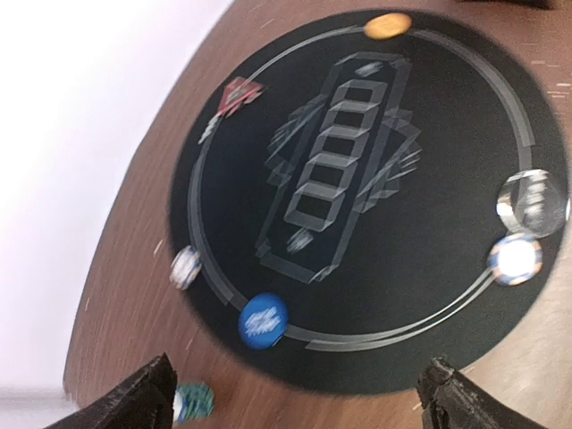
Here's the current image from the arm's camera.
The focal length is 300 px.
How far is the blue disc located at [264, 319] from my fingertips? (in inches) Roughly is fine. Close to 8 in.
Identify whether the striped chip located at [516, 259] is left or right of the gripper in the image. I'm going with right.
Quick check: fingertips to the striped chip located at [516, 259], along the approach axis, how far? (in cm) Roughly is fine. Something like 11 cm.
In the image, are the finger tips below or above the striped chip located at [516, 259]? The finger tips appear below the striped chip located at [516, 259] in the image.
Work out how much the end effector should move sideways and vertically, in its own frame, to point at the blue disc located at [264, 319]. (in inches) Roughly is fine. Shift 1 in to the left and 4 in down.
